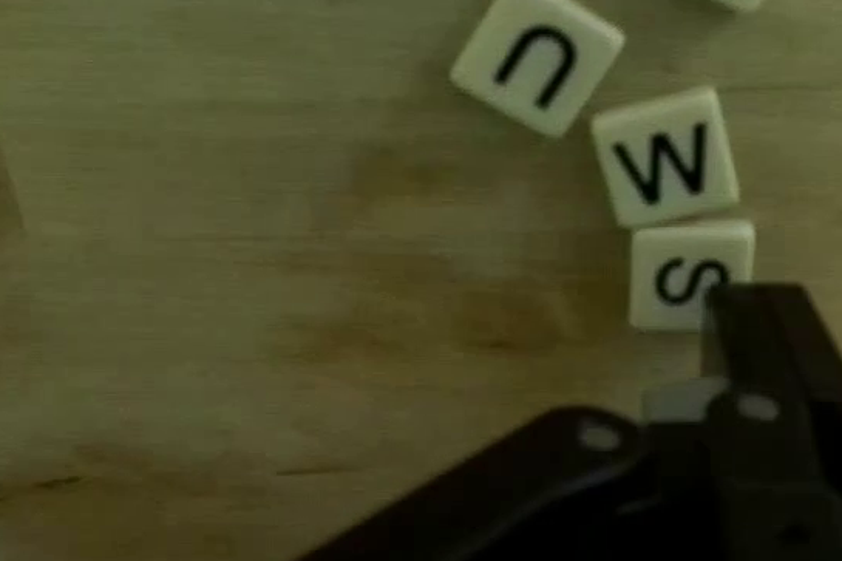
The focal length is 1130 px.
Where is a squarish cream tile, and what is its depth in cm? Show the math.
Location: (683, 282)
Endpoints: (629, 275), (751, 275)
Apparent size = 751 - 629 = 122 px
Physical size ~ 1.9 cm
Depth = focal length * physical size / apparent size = 1130 * 1.9 / 122 = 17.6 cm
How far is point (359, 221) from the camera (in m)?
0.18
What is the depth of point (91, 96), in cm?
16.9
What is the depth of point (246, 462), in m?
0.20
